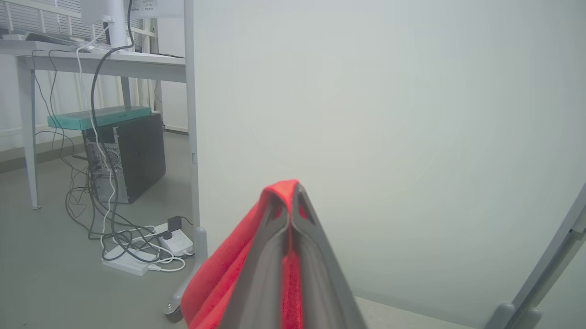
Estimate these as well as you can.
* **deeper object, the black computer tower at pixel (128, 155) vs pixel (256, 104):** The black computer tower at pixel (128, 155)
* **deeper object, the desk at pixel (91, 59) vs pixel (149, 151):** Pixel (149, 151)
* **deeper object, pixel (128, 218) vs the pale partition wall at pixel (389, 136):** Pixel (128, 218)
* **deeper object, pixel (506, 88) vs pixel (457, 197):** Pixel (457, 197)
